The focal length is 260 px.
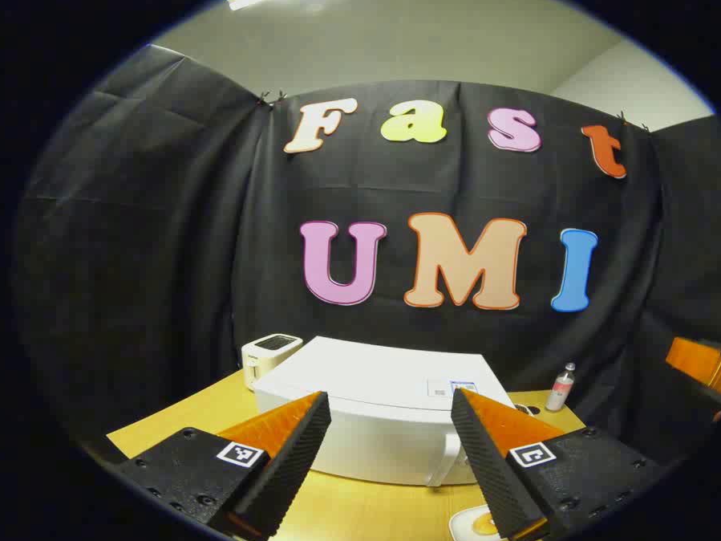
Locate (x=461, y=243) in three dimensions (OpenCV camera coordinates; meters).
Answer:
(0.282, -0.088, 0.677)

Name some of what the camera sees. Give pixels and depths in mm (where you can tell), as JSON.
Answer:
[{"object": "small bottle", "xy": [561, 387], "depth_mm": 478}, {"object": "wooden table", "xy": [374, 518]}, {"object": "white microwave oven", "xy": [374, 410], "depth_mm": 292}, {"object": "small white toaster", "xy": [268, 355], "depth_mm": 615}]

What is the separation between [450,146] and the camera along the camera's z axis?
69.6cm

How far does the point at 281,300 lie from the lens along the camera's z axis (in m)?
0.897

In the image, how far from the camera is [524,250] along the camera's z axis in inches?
24.86

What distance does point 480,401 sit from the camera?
0.114 meters

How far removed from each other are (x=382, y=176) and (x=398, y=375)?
66.5cm

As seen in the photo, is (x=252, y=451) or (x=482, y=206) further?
(x=482, y=206)

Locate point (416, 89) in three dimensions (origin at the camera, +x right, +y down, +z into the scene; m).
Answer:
(0.194, -0.827, 0.763)

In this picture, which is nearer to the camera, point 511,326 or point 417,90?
point 511,326

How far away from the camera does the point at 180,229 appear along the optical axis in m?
0.713

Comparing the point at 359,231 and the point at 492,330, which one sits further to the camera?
the point at 359,231

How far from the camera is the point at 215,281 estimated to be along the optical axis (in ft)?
2.872

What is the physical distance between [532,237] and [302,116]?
1048 millimetres

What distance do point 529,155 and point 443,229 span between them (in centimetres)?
43.6

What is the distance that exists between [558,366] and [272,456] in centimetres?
88.8

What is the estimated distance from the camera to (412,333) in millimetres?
740

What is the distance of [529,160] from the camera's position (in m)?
0.623
